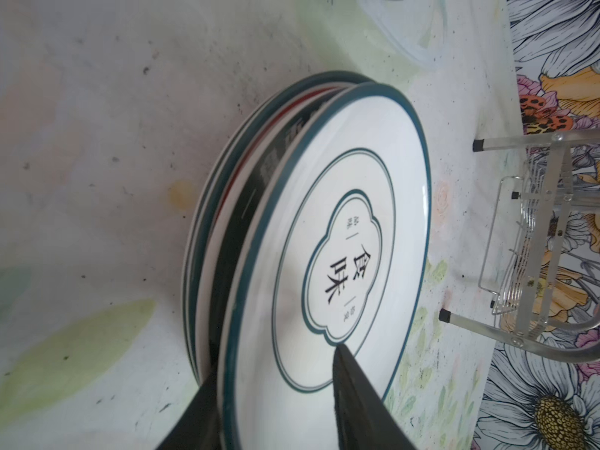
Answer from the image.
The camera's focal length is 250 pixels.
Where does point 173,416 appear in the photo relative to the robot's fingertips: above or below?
Point 173,416 appears below the robot's fingertips in the photo.
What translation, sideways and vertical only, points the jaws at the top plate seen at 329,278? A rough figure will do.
The move is 1 in right and 0 in up.
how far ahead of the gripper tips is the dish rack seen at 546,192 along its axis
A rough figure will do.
Roughly 8 in ahead of the tips.
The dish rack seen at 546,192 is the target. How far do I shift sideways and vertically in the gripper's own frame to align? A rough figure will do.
In gripper coordinates, pointing the fingers straight at the dish rack seen at 546,192 calls for a shift of 12 in right and 1 in down.
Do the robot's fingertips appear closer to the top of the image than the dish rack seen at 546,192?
No.
